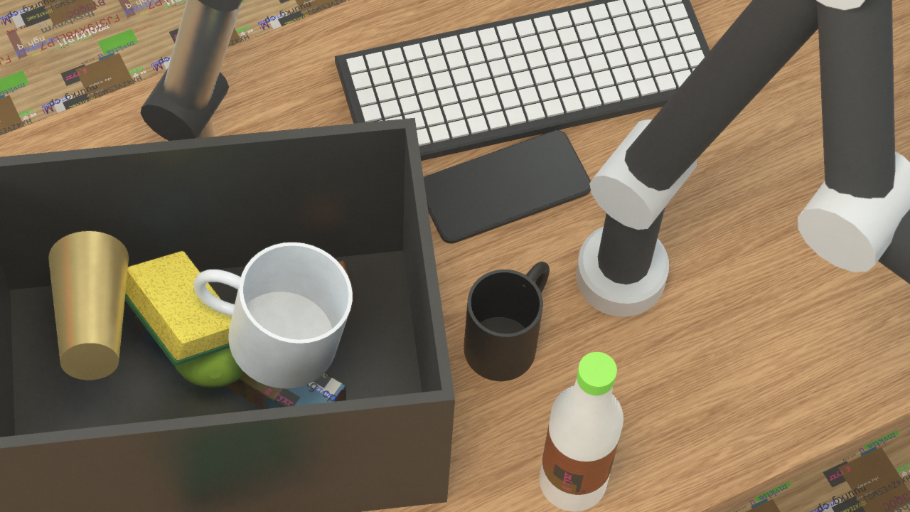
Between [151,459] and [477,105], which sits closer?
[151,459]

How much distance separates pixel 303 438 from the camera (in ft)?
5.311

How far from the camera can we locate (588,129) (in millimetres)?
1969

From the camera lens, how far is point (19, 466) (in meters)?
1.594

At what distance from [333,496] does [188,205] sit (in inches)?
11.07

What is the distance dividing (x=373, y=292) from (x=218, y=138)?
0.254m

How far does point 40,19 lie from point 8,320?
111.2 cm

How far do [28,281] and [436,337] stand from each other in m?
0.445

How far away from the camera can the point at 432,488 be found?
1.752m

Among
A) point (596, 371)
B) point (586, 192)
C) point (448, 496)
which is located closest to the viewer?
point (596, 371)

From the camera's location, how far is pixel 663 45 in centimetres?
199.8

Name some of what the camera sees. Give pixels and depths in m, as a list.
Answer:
- keyboard [527, 72]: 1.978 m
- phone [505, 186]: 1.927 m

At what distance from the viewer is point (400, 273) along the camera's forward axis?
1.886m

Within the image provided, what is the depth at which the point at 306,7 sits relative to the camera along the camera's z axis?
113.56 inches

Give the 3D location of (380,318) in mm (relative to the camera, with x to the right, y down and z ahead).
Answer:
(-68, 57, 1863)

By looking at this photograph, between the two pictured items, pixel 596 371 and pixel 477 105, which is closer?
pixel 596 371

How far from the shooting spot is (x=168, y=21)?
2.866 metres

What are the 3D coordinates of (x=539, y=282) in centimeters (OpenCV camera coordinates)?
(7.7, 2.4, 184.4)
